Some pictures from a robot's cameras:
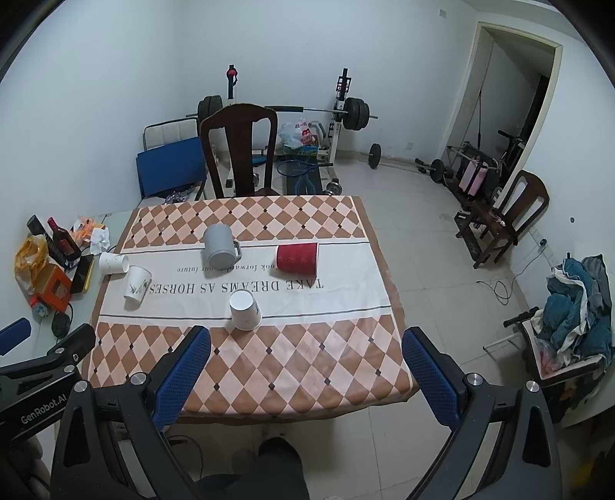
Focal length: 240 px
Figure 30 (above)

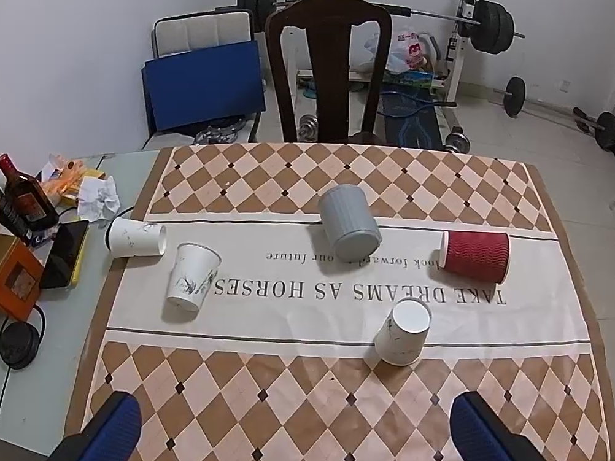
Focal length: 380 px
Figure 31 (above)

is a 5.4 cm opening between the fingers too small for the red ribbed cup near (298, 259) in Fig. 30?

yes

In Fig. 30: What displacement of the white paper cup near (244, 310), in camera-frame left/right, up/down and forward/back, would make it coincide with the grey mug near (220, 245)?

left: 9 cm, up: 14 cm, forward: 11 cm

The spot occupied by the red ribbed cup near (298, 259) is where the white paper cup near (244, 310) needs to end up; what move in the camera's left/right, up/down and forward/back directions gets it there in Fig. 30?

right: 10 cm, up: 10 cm, forward: 12 cm

